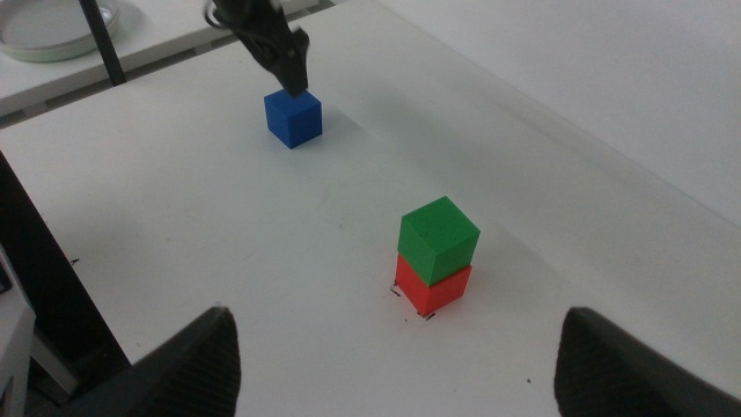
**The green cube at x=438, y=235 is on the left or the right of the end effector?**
My answer: right.

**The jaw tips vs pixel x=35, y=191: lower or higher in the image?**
The jaw tips are lower in the image.

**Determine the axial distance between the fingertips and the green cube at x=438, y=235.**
30.8 cm more.

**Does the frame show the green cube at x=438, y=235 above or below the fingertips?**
The green cube at x=438, y=235 appears above the fingertips in the frame.

